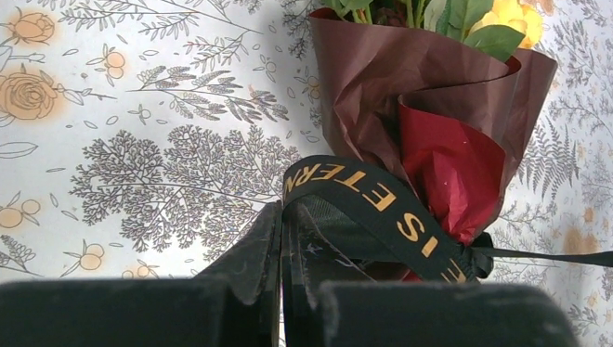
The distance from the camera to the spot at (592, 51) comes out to 21.5 in.
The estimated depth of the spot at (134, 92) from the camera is 9.5 in.
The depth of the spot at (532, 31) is 13.0 in.
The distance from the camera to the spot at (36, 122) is 8.5 in.
